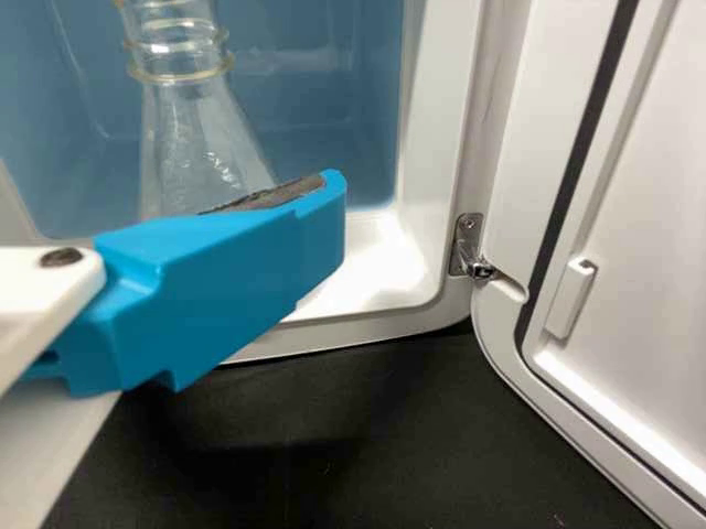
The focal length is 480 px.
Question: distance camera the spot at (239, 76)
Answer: 354 millimeters

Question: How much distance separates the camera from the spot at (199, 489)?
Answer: 199 millimeters

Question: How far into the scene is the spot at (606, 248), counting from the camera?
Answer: 160 millimeters

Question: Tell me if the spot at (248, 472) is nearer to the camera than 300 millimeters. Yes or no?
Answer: yes

